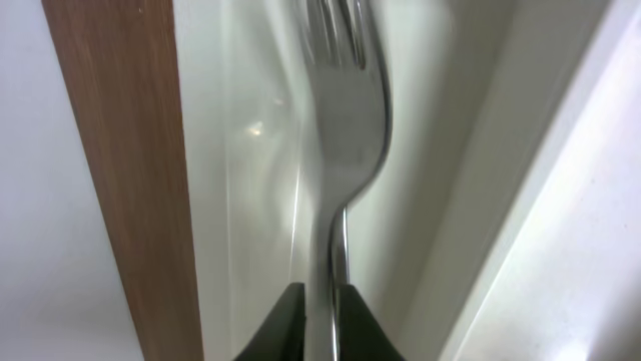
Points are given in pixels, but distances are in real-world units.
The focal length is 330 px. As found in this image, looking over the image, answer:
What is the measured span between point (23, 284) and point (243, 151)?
0.213m

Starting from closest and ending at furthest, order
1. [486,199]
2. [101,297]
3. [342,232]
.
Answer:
[486,199] < [342,232] < [101,297]

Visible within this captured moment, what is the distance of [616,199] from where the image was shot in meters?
0.123

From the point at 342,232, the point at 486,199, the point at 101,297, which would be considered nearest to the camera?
the point at 486,199

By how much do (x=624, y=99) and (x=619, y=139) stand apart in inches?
0.56

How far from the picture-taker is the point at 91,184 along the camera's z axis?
268mm

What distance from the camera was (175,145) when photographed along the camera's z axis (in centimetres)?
20.7

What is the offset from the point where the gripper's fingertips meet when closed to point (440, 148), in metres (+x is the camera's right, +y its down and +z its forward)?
(0.052, -0.048, 0.043)

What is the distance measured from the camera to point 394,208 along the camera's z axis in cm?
15.7

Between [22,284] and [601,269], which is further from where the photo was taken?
[22,284]

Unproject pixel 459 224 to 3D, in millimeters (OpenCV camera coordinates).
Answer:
(65, 21, 149)

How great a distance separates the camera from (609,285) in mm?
136

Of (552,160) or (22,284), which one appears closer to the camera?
(552,160)

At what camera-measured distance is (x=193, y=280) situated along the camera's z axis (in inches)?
10.13

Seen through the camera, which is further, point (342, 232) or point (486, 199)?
point (342, 232)

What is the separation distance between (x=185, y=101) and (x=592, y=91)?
18.3 cm

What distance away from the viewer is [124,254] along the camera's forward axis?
288 mm

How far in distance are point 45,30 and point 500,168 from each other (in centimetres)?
28.2

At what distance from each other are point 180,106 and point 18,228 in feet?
0.514

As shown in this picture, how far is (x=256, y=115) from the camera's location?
0.164 m

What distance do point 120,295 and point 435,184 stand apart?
33.2cm

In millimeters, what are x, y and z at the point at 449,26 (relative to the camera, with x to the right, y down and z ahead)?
(48, -56, 118)

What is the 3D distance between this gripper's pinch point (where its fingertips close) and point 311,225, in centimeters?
8.5

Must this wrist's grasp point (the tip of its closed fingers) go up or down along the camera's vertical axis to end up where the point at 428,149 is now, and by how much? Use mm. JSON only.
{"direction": "up", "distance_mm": 47}

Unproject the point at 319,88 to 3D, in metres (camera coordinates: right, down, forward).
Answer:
(0.001, -0.040, 0.146)

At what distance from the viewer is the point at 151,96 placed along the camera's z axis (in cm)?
19.8

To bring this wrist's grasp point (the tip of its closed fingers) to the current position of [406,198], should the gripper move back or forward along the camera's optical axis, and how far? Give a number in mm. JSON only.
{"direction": "forward", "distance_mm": 58}
